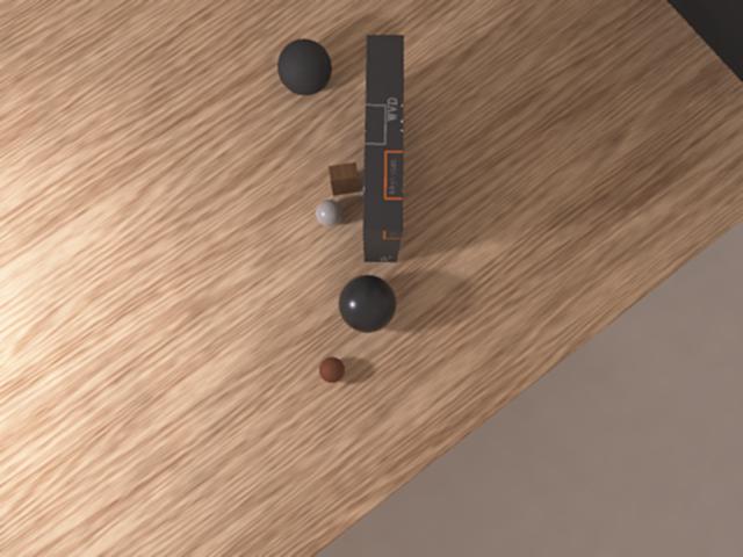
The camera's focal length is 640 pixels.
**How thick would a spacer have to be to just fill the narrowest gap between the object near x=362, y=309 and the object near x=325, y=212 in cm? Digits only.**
7.3

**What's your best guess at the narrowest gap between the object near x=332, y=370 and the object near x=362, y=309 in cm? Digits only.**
3.8

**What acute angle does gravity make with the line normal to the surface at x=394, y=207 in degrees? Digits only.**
0

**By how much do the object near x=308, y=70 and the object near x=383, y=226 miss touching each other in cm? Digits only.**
4.7

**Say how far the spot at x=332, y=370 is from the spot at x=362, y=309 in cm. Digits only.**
8.1

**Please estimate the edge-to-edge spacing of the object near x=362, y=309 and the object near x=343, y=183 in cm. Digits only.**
11.0

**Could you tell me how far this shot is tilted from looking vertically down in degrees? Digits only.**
11

